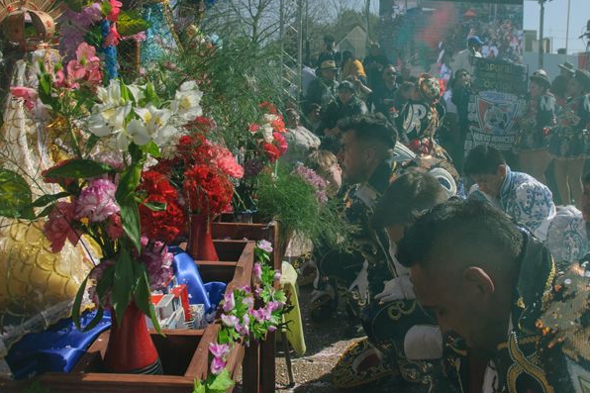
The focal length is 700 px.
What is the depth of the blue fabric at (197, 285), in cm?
251.2
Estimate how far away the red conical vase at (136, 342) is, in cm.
179.6
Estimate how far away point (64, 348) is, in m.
1.806
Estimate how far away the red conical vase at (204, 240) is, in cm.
285.4
